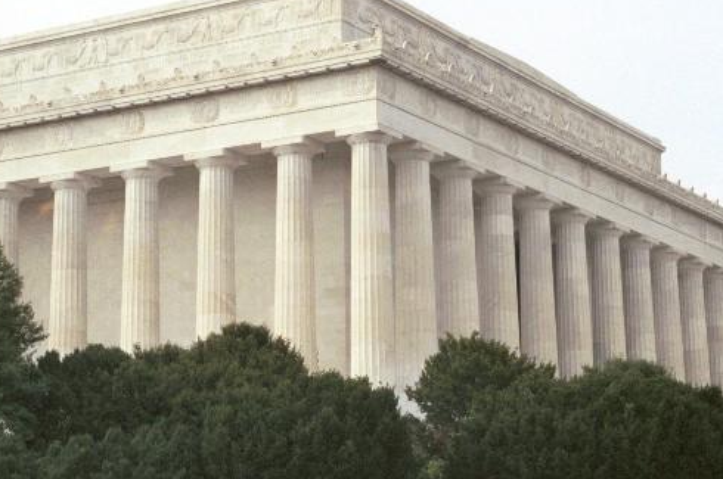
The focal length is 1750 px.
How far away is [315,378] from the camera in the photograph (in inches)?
2641

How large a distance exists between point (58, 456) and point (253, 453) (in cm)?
710

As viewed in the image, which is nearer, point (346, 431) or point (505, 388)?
point (346, 431)

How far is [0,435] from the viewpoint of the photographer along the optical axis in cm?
6464

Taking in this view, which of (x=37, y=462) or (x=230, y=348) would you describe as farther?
(x=230, y=348)

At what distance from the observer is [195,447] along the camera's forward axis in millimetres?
61589

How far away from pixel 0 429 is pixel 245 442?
34.0 ft

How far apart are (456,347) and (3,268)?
64.2 ft

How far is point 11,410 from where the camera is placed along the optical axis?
6696 centimetres

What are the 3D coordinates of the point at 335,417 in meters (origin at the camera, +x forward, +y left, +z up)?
(62.36, 0.92, -6.36)

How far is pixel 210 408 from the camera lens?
63895mm

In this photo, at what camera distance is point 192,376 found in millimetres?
69517

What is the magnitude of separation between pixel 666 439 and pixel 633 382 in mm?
3691

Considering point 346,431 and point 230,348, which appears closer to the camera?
point 346,431

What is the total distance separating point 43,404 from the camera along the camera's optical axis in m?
68.9

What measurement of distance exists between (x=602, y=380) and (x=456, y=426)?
20.7 feet

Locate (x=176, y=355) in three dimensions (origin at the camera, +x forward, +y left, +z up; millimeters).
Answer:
(73948, 7822, -4924)

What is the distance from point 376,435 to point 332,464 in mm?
2493

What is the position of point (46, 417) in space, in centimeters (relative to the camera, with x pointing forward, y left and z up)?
(6885, 1241, -703)

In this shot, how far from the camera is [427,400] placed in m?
73.6

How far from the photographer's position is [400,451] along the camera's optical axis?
6366cm
